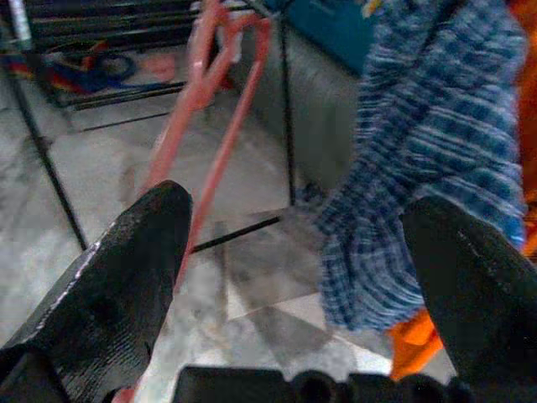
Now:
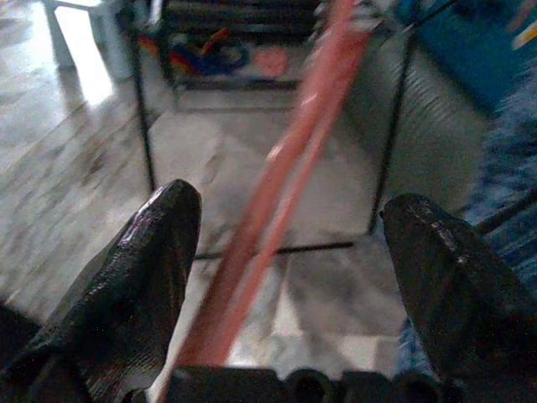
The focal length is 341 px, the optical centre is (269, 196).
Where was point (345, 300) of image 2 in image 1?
[285, 270]
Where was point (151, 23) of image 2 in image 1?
[20, 42]
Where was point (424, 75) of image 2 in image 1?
[301, 53]
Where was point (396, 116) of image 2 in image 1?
[287, 93]
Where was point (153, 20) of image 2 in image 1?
[19, 40]
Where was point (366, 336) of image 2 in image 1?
[310, 295]
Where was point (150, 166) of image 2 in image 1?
[59, 192]
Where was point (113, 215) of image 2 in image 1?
[28, 256]
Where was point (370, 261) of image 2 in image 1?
[298, 229]
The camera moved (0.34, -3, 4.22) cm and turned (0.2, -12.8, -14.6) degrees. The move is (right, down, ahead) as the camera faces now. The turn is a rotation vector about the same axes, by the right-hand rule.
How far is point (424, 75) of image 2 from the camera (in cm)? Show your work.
Same point in image 1: (301, 53)
Lens distortion: small
Corrected for the turn = (301, 53) rotated by (-0.2, 12.8, 14.6) degrees = (418, 69)
Disparity in x = 418 - 424 = -6 px, too small to triangulate
Depth ≈ 82.6 cm
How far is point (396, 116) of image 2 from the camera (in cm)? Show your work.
Same point in image 1: (287, 93)
Lens distortion: small
Corrected for the turn = (287, 93) rotated by (-0.2, 12.8, 14.6) degrees = (392, 108)
Disparity in y = 108 - 116 = -8 px, too small to triangulate
Depth ≈ 77.8 cm
